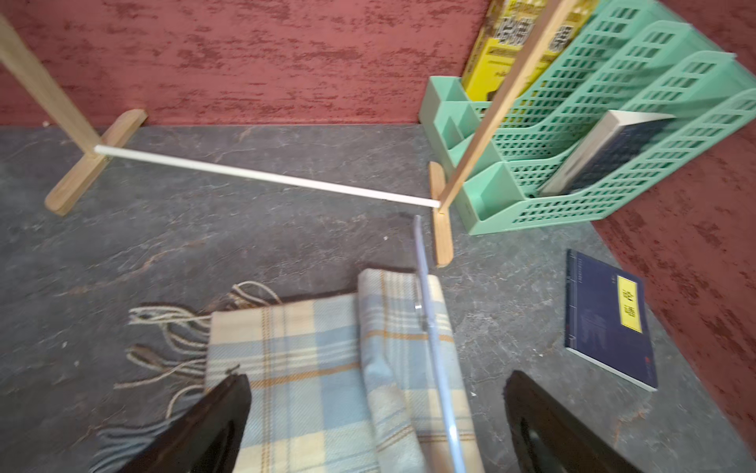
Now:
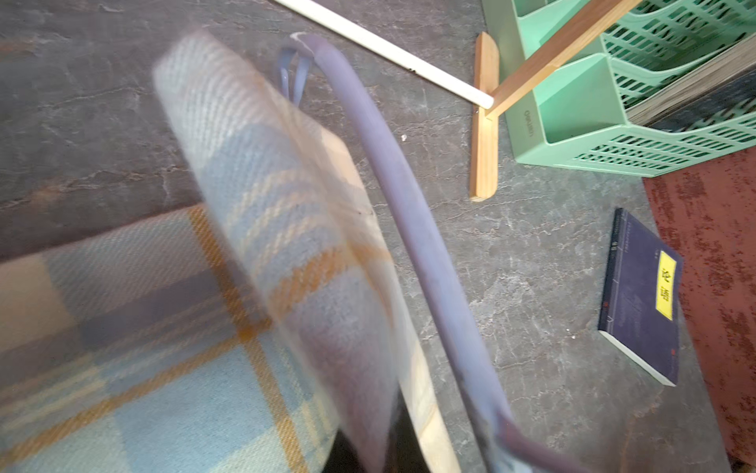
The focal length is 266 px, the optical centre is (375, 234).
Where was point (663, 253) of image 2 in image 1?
[620, 278]
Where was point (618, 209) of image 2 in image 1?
[568, 251]
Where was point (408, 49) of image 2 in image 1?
[382, 186]
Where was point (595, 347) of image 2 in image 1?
[565, 361]
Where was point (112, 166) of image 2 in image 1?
[237, 287]
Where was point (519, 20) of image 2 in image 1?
[449, 151]
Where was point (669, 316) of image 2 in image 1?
[637, 329]
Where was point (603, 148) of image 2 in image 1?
[527, 213]
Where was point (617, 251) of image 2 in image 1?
[571, 283]
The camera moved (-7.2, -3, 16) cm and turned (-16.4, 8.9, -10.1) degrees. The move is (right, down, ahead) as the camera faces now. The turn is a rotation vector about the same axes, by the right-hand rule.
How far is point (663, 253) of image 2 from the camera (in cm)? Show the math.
In image 1: (620, 278)
Lens distortion: small
With the camera's turn undone = (620, 278) rotated by (16.4, -8.9, 10.1) degrees = (545, 234)
Shift in x = 545 − 663 = -118 px
Pixels from centre = 545 − 375 = 170 px
Depth = (focal length × move right − pixels from centre × move ahead) / shift = (266 × (-7.2) − 170 × 16) / (-118) = (-1915.2 − 2720) / (-118) = -4635.2 / (-118) = 39.3 cm
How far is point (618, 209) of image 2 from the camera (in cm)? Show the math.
In image 1: (568, 251)
Lens distortion: small
With the camera's turn undone = (568, 251) rotated by (16.4, -8.9, 10.1) degrees = (513, 204)
Shift in x = 513 − 618 = -105 px
Pixels from centre = 513 − 375 = 138 px
Depth = (focal length × move right − pixels from centre × move ahead) / shift = (266 × (-7.2) − 138 × 16) / (-105) = (-1915.2 − 2208) / (-105) = -4123.2 / (-105) = 39.3 cm
